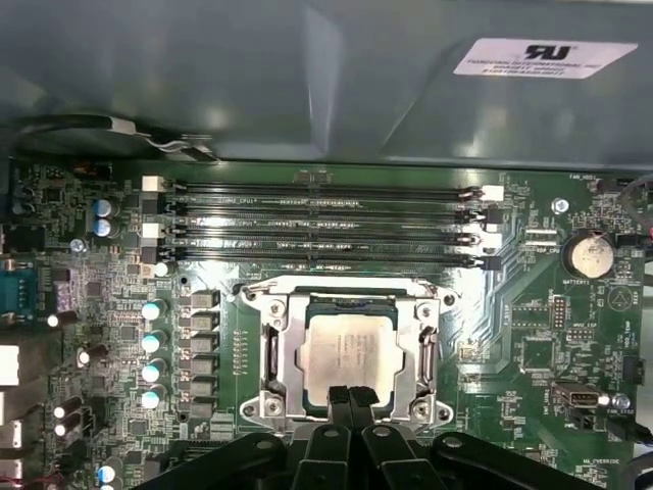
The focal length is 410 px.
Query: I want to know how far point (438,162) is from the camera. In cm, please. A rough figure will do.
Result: ~19 cm
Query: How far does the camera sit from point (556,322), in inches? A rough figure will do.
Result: ~8 in
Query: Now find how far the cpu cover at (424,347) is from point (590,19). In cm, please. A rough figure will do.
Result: ~15 cm
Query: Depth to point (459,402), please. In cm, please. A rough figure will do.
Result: ~20 cm
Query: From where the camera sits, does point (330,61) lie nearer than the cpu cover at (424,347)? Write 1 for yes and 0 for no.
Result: 1
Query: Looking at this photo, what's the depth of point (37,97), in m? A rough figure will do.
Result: ~0.12 m
